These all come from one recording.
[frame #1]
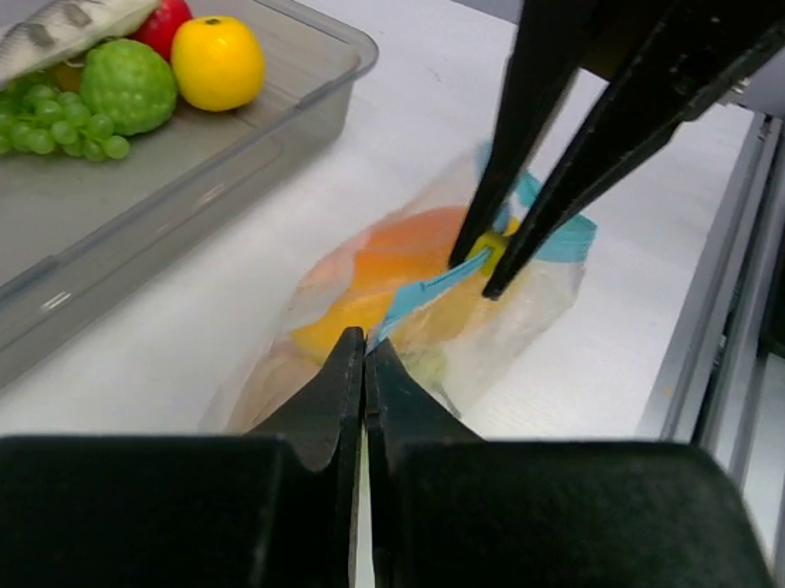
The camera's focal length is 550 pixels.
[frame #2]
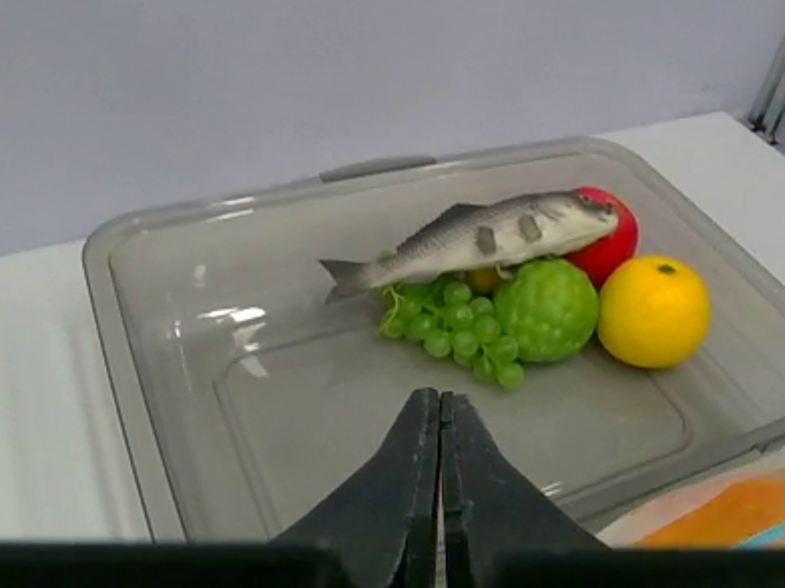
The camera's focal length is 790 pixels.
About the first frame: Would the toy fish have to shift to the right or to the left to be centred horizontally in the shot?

right

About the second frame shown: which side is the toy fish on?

right

